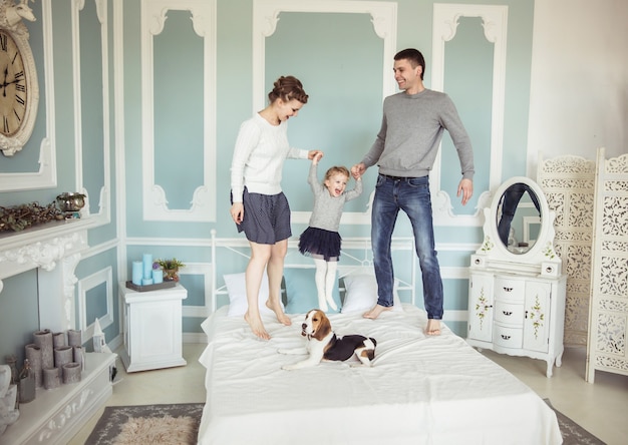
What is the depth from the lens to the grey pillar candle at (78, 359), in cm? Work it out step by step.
Edge pixels: (81, 346), (82, 371)
Physical size parallel to the image plane ≈ 14.6 cm
Size in the image = √((82 − 81)² + (371 − 346)²) = 25 px
Focal length ≈ 580 px
Depth = focal length × physical size / size in the image = 580 × 14.6 / 25 = 338.7 cm
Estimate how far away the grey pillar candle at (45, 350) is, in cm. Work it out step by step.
Edge pixels: (42, 329), (46, 368)
Physical size parallel to the image plane ≈ 21.0 cm
Size in the image = √((46 − 42)² + (368 − 329)²) = 39 px
Depth = focal length × physical size / size in the image = 580 × 21.0 / 39 = 312.3 cm
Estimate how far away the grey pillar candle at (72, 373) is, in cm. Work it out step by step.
Edge pixels: (72, 362), (72, 383)
Physical size parallel to the image plane ≈ 11.6 cm
Size in the image = 383 − 362 = 21 px
Depth = focal length × physical size / size in the image = 580 × 11.6 / 21 = 320.4 cm
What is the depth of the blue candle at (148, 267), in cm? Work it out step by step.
Edge pixels: (147, 253), (147, 278)
Physical size parallel to the image plane ≈ 18.1 cm
Size in the image = 278 − 253 = 25 px
Depth = focal length × physical size / size in the image = 580 × 18.1 / 25 = 419.9 cm
